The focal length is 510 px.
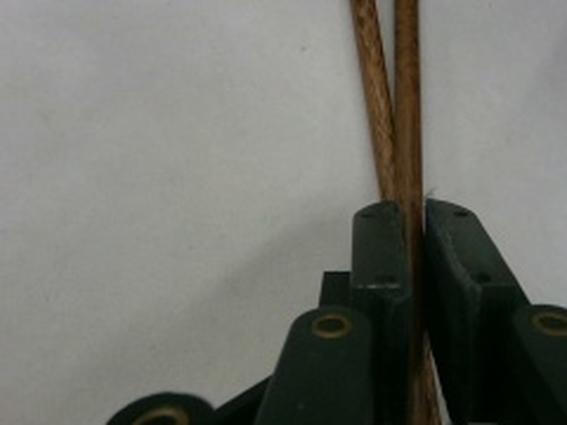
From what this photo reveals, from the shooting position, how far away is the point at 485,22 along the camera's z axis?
134mm

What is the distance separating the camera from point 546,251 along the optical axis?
114 millimetres

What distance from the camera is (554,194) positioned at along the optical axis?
11.9 cm

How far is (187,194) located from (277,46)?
4.4 centimetres

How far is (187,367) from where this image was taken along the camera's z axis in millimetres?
105

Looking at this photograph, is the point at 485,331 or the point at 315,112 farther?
the point at 315,112

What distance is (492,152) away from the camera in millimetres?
122

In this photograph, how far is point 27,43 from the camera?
12.6 centimetres

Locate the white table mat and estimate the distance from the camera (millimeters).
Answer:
(105,161), 118 millimeters

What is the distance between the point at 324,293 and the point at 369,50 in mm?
71

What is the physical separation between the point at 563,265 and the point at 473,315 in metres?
0.06

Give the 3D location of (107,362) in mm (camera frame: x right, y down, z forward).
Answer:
(-33, 29, 105)

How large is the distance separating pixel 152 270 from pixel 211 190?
0.02 m

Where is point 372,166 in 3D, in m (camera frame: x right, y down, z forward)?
(0.021, -0.011, 0.119)

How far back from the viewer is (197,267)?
0.11m

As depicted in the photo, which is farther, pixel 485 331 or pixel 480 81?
pixel 480 81

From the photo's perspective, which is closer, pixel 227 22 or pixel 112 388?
pixel 112 388

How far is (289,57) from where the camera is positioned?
128 millimetres
